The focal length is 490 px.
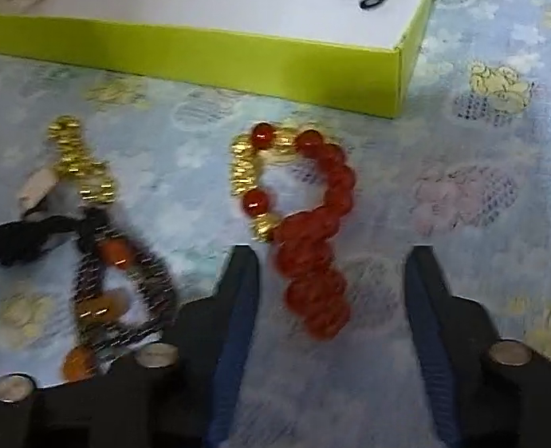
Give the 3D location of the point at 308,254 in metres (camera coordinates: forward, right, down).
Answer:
(0.138, 0.009, 0.009)

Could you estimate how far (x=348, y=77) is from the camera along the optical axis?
161mm

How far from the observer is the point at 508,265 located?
0.136 meters

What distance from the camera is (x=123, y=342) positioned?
143 mm

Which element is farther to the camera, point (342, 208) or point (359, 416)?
point (342, 208)

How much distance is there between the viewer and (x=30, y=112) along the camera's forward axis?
0.211 metres

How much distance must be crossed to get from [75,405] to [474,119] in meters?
0.156

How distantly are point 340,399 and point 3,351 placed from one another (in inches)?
4.50

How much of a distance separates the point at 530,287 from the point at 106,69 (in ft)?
0.649

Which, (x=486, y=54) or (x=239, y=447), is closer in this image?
(x=239, y=447)

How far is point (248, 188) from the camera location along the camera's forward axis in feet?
0.530

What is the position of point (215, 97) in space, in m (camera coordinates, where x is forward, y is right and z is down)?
(0.193, -0.025, -0.050)

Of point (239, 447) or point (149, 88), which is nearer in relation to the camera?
point (239, 447)

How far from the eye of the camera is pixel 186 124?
18.8 centimetres

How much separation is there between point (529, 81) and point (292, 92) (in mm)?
95

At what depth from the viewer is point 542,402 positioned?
0.064 m

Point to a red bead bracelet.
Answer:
[312,218]

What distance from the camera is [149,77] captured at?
0.677ft
